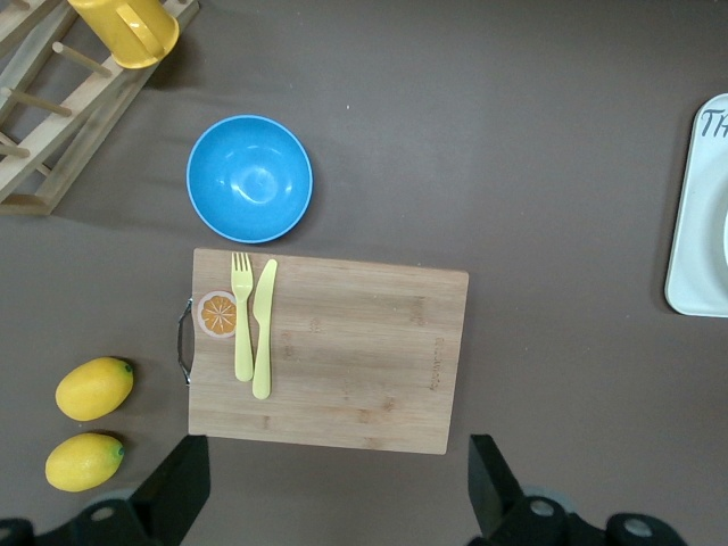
Please verify whether the lens is less than 20 cm from pixel column 172, row 514.
yes
Less than 100 cm between the lens and the cutting board at column 341, row 353?
yes
In this picture, how far from the camera is pixel column 106, row 155? Use cm. Leave out the unit.
51.6
